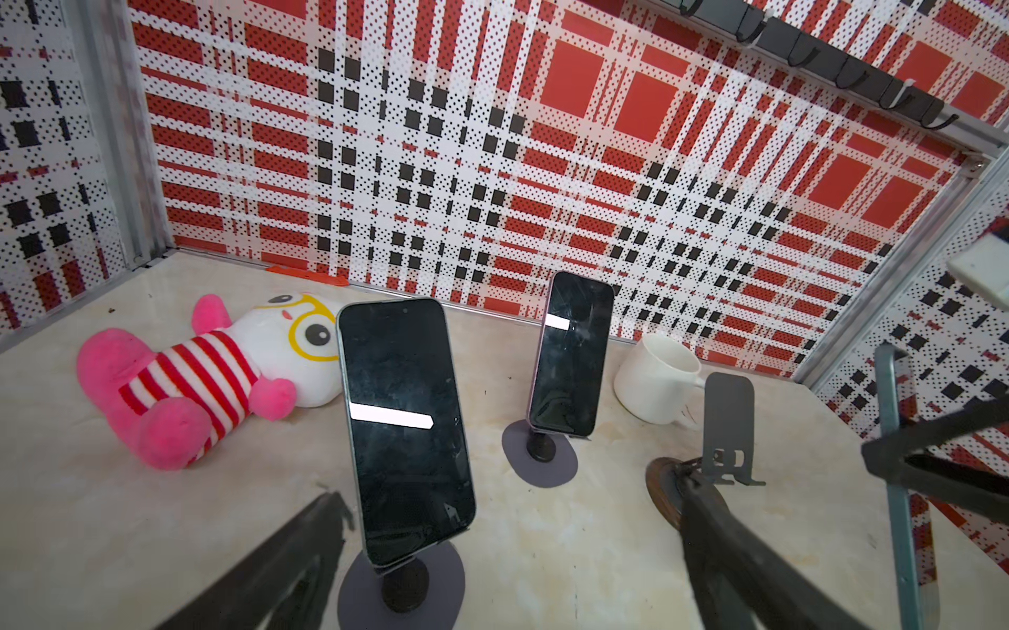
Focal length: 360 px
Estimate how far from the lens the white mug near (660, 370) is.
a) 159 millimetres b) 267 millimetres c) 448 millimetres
c

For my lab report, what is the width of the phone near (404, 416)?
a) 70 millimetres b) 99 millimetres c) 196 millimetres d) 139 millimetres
a

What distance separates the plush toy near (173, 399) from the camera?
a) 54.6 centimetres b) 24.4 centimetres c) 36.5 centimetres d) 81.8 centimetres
b

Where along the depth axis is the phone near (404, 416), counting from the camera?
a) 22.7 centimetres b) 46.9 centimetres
a

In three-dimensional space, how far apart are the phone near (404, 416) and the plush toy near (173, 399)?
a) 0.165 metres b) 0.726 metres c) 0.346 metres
a

